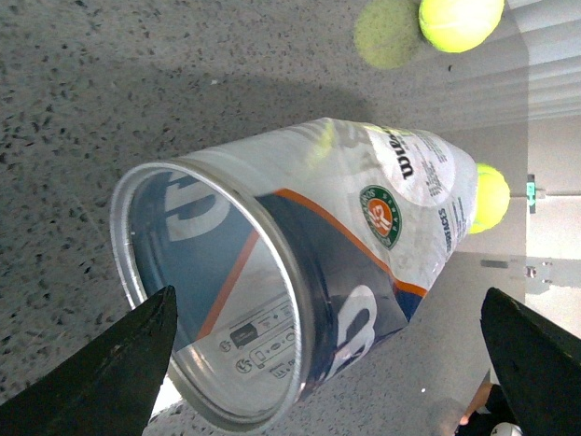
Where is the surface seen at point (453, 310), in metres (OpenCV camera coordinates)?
(0.200, 0.113, 0.451)

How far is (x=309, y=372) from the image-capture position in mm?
90

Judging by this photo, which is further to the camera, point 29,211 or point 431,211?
point 431,211

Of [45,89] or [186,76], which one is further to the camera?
[186,76]

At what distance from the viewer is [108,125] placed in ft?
0.40

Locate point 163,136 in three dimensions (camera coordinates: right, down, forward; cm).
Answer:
(-4.6, -3.0, 13.6)

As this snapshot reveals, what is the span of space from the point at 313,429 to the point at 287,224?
175mm

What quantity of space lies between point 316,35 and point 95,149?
0.15 meters

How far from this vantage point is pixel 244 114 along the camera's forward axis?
170mm

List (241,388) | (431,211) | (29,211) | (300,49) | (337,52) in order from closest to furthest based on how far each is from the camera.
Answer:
(29,211) < (241,388) < (431,211) < (300,49) < (337,52)

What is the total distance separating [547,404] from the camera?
76 millimetres

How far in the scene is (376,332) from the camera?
0.12 metres

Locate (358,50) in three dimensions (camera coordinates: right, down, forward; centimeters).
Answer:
(4.7, -11.5, 25.7)

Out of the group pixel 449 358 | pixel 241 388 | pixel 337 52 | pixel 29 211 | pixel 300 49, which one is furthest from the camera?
pixel 449 358

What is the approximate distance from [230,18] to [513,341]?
6.31 inches

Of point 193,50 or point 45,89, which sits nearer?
point 45,89

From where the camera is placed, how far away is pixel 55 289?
109 millimetres

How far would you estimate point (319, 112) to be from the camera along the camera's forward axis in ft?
0.72

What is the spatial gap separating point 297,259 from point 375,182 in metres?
0.07

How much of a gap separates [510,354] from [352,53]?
217 millimetres

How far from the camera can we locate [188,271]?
0.14 metres

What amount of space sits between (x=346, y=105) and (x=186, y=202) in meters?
0.15

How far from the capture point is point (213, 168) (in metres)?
0.09
